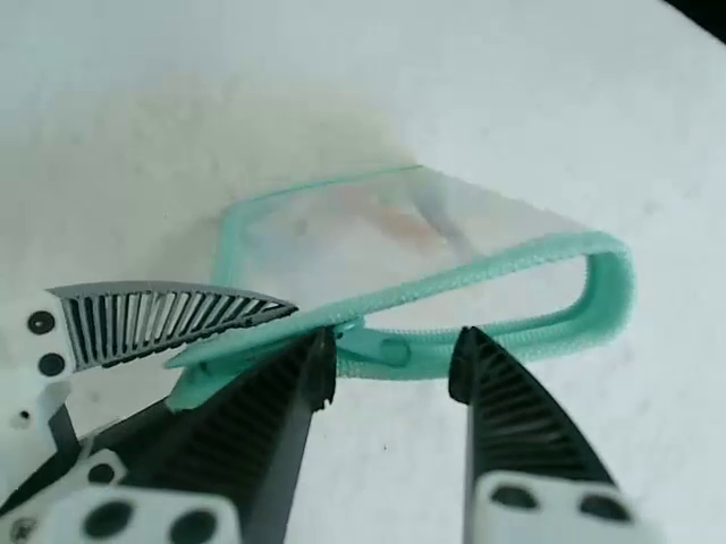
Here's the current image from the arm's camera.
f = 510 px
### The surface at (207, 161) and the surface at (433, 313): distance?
About 0.166 m.

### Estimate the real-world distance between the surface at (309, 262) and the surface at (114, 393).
About 0.131 m.

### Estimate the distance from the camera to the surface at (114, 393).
About 0.286 m.

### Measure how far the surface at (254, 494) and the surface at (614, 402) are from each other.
About 0.290 m.

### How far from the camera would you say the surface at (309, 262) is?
About 0.306 m.

